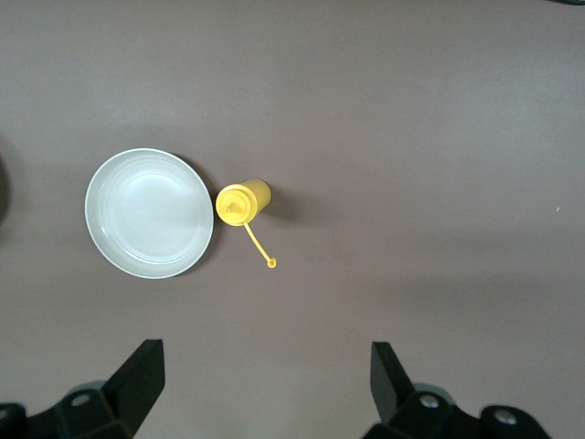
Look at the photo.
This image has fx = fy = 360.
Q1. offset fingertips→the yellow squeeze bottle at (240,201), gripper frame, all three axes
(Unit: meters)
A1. left 0.047, then up 0.054, then forward 0.236

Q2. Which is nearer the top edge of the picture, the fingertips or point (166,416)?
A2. the fingertips

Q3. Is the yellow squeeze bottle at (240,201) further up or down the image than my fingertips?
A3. up

